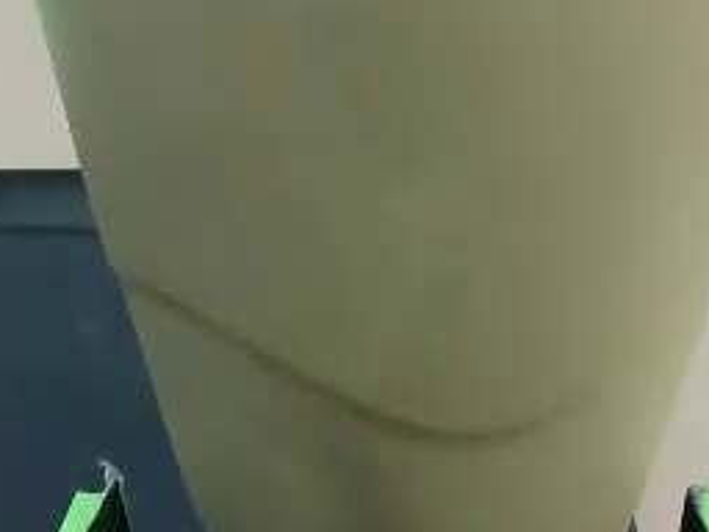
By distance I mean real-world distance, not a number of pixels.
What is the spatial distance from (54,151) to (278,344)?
27.8cm

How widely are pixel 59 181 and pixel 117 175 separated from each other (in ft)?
0.743

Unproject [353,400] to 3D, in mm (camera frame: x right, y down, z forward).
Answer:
(0, 13, 93)

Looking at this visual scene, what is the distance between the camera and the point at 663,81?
0.071 meters

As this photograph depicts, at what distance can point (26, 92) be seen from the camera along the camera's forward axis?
38.2 centimetres

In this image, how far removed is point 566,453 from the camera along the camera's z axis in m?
0.103

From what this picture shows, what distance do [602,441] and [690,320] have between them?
16 millimetres

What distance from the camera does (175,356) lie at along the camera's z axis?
4.18 inches

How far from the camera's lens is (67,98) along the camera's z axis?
92 mm

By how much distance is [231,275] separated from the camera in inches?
3.44

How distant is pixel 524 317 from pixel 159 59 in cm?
3.7

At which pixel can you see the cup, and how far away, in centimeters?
[422,231], 7.6 centimeters

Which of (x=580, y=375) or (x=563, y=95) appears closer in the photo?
(x=563, y=95)

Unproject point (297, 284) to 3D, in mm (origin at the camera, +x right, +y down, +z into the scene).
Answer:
(-5, 2, 84)

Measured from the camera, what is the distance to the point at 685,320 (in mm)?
100

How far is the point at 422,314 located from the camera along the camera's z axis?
3.28 inches
